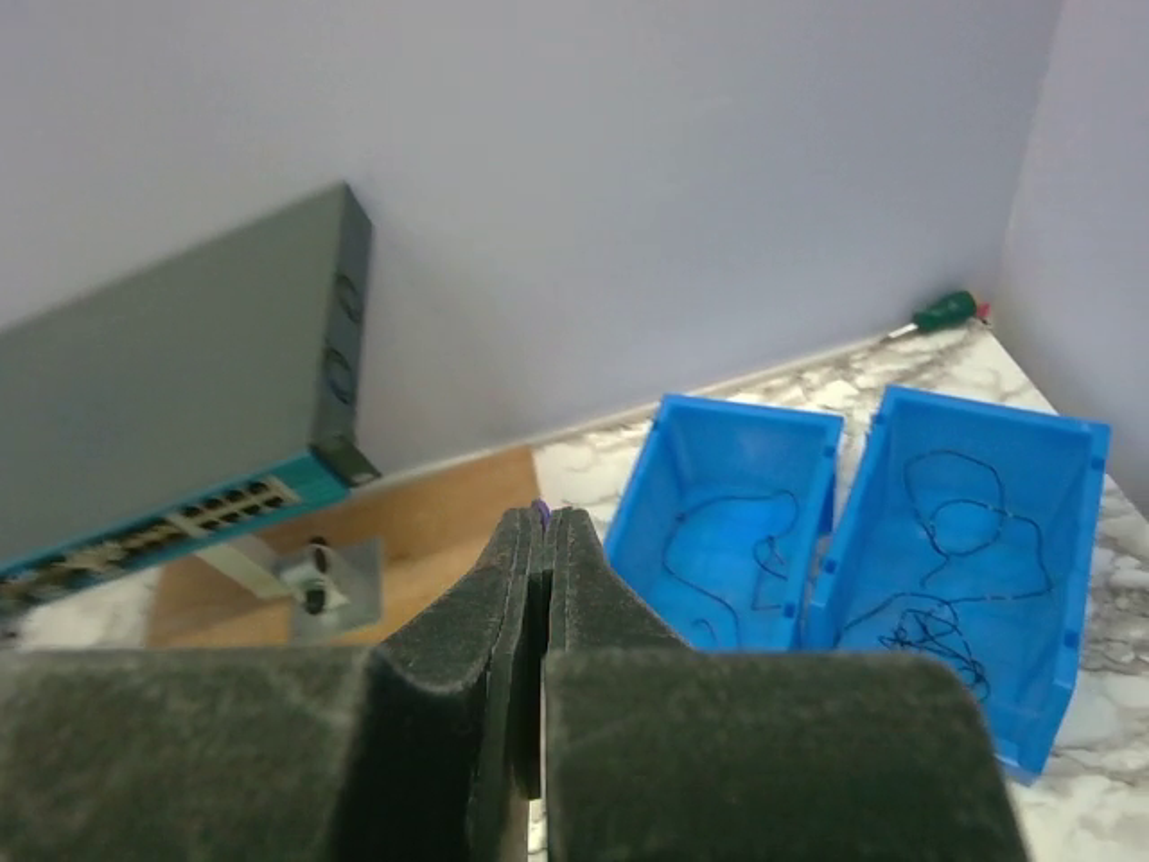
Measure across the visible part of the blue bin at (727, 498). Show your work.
Actual size ≈ 14.9 cm
Edges: (616, 513), (816, 538)
Size in pixels = √((816 − 616)² + (538 − 513)²) = 202 px
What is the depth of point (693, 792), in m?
0.030
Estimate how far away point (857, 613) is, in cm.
56.3
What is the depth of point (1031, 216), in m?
0.631
